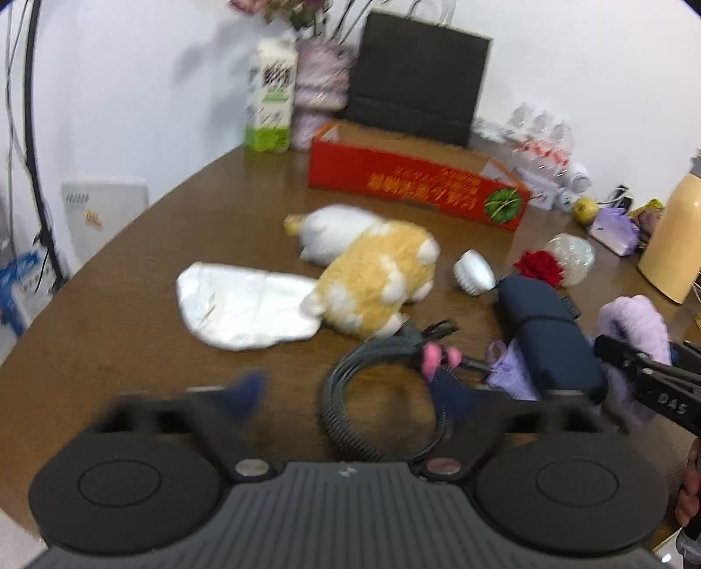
| the plush at (x=385, y=269)_width (m) | 0.05 |
| the cardboard box observed depth (m) | 0.41 |
| further back: the plush at (x=385, y=269) or the milk carton | milk carton |
| distance between the cardboard box at (x=351, y=156) and the milk carton at (x=274, y=62) (m) | 0.29 |
